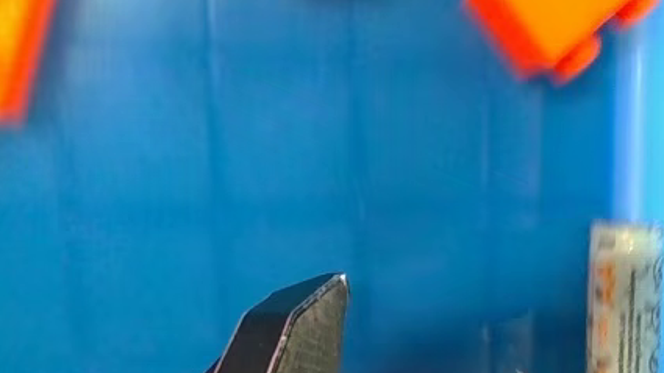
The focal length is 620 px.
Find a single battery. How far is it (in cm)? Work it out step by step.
Position in the image: (624, 342)
Edges: (587, 344), (658, 347)
Size in the image = sqrt((658 - 587)**2 + (347 - 344)**2) = 71 px
Real size ~ 1.4 cm
Depth = focal length * real size / size in the image = 620 * 1.4 / 71 = 12.2 cm
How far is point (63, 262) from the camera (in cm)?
10.8
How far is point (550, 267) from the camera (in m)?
0.13
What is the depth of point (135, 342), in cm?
11.4
